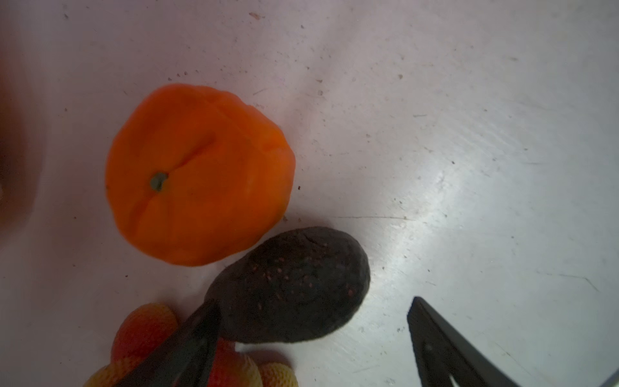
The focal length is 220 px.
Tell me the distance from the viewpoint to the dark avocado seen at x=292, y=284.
Depth: 9.6 centimetres.
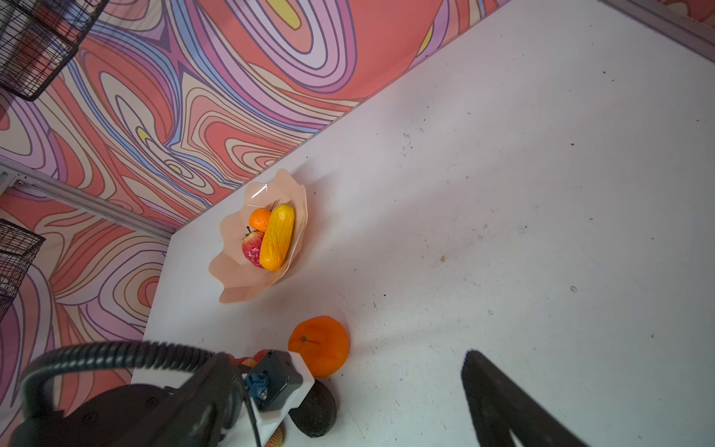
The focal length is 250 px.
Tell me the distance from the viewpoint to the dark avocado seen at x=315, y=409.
Depth: 29.6 centimetres.
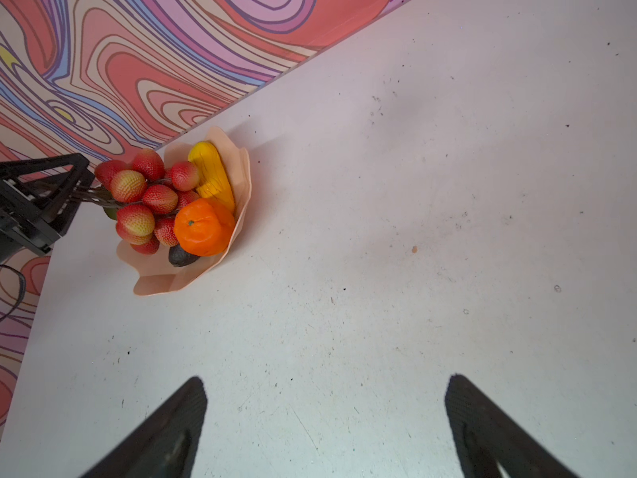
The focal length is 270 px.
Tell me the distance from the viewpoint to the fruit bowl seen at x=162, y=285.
Depth: 38.7 centimetres.
